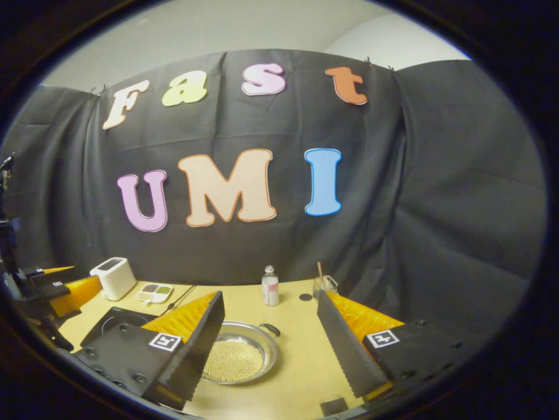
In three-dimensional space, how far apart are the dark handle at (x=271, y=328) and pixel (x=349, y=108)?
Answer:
100.8 centimeters.
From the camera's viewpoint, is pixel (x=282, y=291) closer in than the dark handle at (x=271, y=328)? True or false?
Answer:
False.
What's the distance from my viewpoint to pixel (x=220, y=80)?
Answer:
60.7 centimeters.
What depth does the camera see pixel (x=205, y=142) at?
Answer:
65.9 centimeters.
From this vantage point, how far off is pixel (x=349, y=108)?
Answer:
68.0 centimeters.
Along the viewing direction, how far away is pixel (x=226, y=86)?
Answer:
62.2 centimeters.
